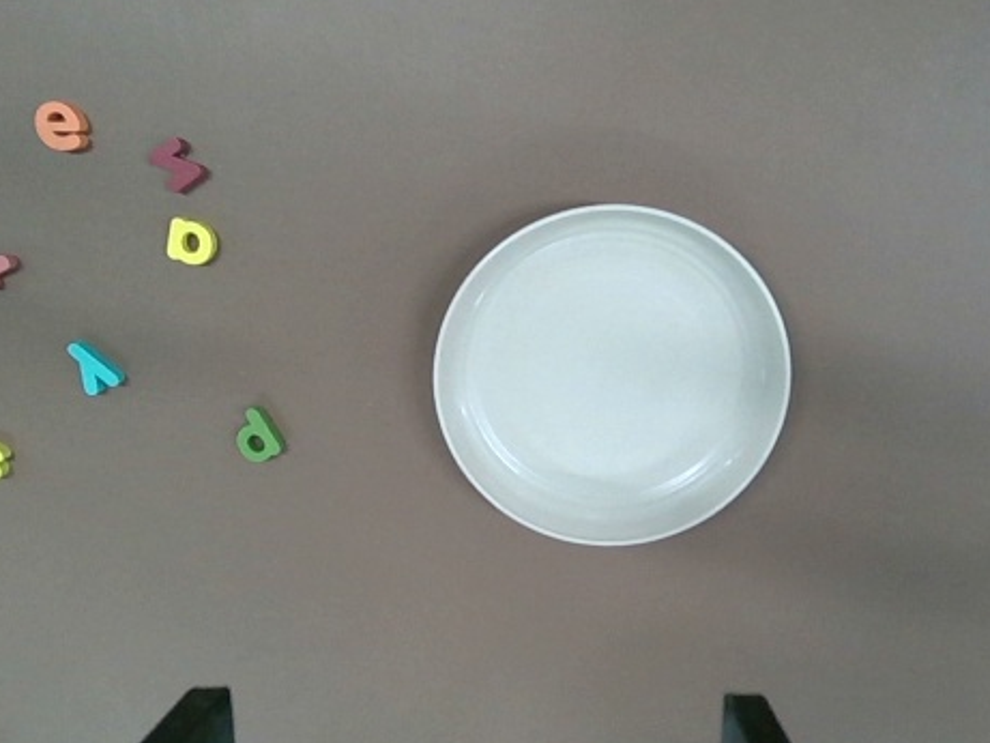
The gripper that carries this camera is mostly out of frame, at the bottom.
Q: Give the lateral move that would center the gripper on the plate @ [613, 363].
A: 5.6 cm to the right
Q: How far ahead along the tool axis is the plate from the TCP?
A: 32.4 cm
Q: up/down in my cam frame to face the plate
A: up
